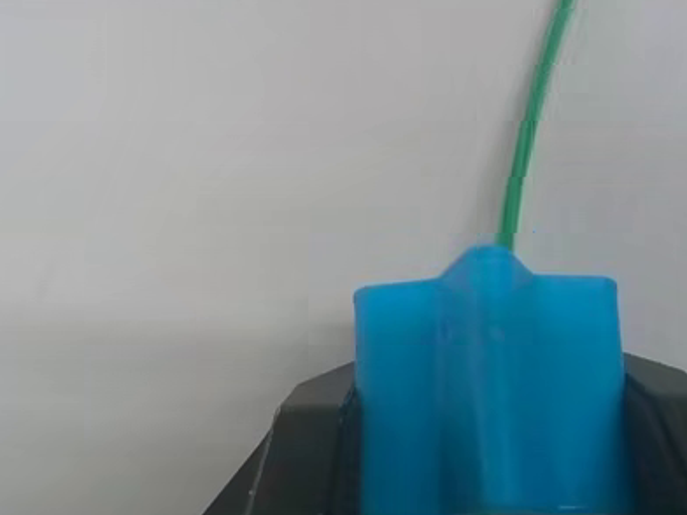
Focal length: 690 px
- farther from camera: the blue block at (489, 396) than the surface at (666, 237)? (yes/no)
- No
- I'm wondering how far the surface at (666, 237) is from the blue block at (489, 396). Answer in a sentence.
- The direct distance between the blue block at (489, 396) and the surface at (666, 237) works out to 52 mm.
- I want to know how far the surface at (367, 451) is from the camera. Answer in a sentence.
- Seen from the camera, the surface at (367, 451) lies at a depth of 82 mm.
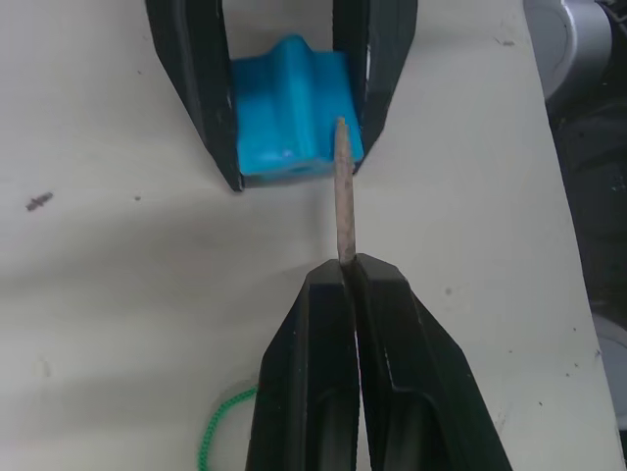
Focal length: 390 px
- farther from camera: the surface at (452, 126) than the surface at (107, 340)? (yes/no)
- Yes
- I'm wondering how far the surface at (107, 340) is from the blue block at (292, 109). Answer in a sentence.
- The direct distance between the blue block at (292, 109) and the surface at (107, 340) works out to 78 mm.
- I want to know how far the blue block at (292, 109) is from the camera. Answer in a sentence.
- Seen from the camera, the blue block at (292, 109) lies at a depth of 91 mm.
